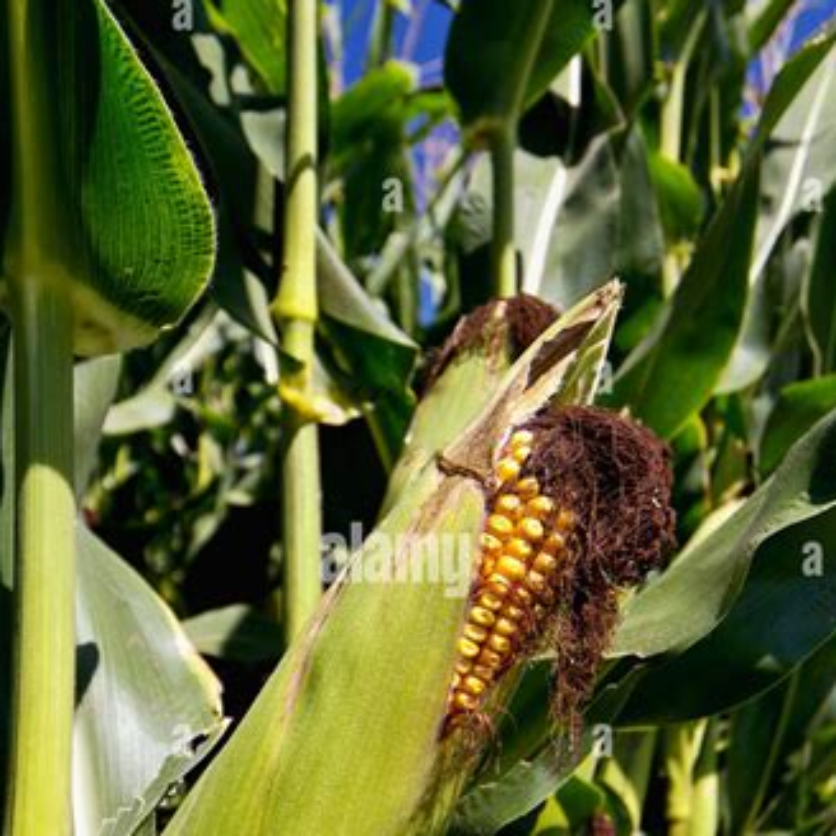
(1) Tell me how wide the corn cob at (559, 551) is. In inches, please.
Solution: Approximately 1.5in.
